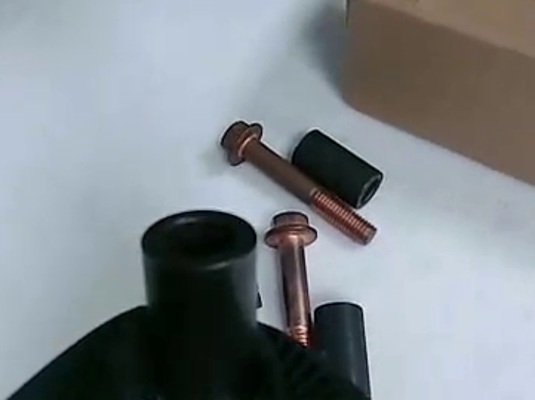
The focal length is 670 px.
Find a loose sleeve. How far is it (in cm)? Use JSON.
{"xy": [338, 169], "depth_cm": 26.8}
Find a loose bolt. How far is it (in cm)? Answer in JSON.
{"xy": [294, 181], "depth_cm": 27.5}
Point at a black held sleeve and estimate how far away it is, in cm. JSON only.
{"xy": [200, 294], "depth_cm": 11.1}
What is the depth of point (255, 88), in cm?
30.8
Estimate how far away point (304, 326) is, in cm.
24.7
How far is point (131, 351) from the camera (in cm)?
12.1
